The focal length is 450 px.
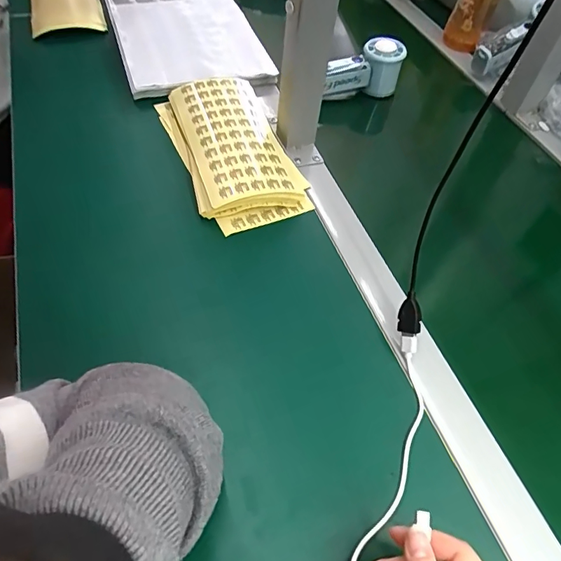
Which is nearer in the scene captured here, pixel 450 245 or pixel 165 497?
pixel 165 497

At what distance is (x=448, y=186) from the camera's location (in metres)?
0.813

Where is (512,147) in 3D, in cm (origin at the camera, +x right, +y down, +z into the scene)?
(36.2, -20.7, 70.4)

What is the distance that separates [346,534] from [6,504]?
0.228m

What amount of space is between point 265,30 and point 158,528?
920 millimetres

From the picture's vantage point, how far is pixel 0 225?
0.830 meters

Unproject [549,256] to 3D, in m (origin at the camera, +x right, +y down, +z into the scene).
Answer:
(0.388, -0.034, 0.650)

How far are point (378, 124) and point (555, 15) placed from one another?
9.60 inches

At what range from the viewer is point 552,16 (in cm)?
51.6

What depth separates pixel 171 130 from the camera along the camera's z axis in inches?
21.99

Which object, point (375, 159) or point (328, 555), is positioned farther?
point (375, 159)

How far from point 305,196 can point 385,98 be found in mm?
259

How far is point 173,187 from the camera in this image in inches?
25.39

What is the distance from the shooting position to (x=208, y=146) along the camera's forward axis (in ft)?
1.673

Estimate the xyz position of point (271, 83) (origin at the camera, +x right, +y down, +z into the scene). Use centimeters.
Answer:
(-1.3, -27.1, 62.2)

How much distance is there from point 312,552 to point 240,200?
315mm

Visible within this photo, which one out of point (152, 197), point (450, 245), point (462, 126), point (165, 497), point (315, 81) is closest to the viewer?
point (165, 497)

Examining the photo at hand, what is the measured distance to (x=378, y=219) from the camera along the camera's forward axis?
40.45 inches

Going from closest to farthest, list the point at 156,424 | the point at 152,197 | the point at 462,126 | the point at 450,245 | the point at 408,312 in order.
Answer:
the point at 156,424 → the point at 408,312 → the point at 152,197 → the point at 462,126 → the point at 450,245

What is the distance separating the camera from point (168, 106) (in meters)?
0.575

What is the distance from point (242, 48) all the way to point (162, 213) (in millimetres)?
394

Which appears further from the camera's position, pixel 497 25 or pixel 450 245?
pixel 450 245

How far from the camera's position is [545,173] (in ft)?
2.095
